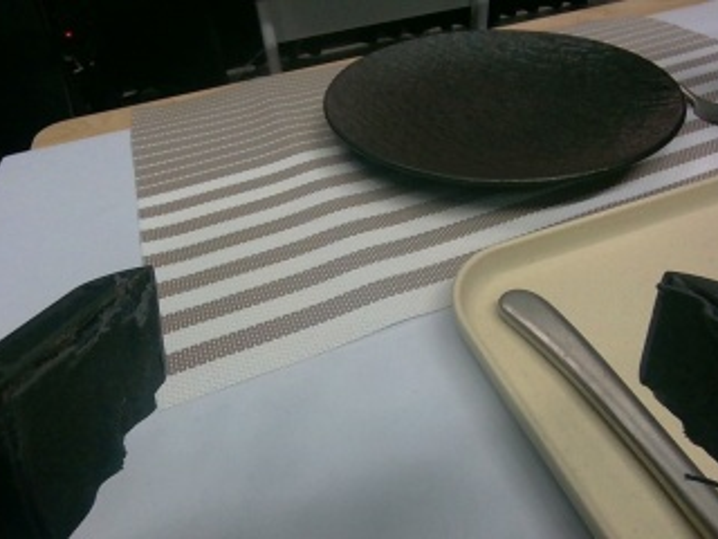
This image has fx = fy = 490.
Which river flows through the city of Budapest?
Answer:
The Danube
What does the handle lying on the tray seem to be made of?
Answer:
It seems to be made of metal.
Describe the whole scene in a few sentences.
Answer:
A dark round plate sits on a striped placemat on a table with a white covering. To the right is a cream tray with a silver utensil handle on it, and part of another utensil shows beside the plate. Two dark gripper fingers reach in from the left and right edges.
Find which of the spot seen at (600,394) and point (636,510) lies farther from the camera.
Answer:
the spot seen at (600,394)
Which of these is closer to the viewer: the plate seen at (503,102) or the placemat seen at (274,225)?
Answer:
the placemat
